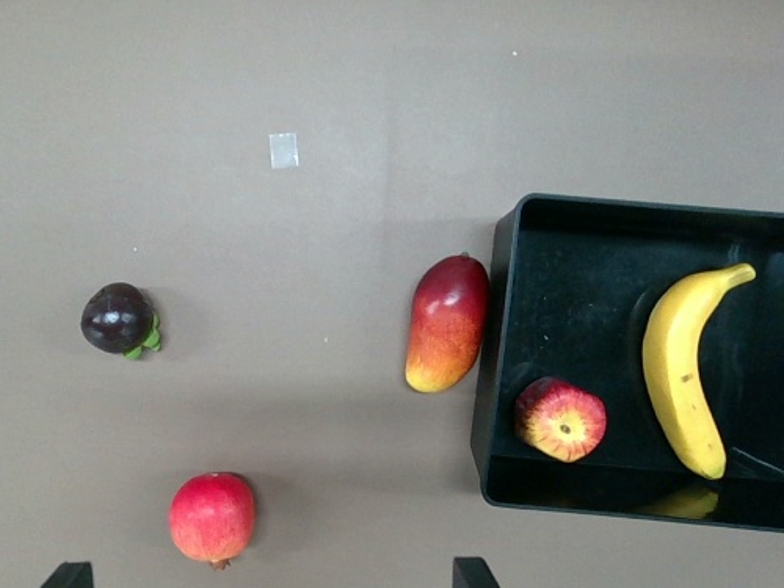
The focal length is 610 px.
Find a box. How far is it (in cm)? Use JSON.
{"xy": [580, 270], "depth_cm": 54.4}
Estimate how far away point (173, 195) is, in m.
0.549
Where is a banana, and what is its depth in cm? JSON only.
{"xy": [678, 320], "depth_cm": 50.5}
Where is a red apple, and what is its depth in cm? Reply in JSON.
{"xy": [558, 419], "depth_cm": 49.3}
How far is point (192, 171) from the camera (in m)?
0.545
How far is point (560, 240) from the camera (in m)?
0.540
